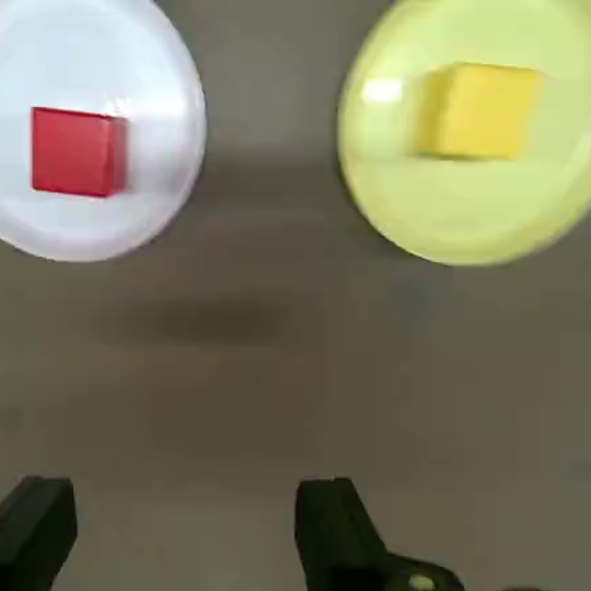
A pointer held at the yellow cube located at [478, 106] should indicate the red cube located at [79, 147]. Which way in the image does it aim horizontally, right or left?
left
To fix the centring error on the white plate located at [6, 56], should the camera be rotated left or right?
left
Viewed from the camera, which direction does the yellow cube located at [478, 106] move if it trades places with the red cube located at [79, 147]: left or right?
left
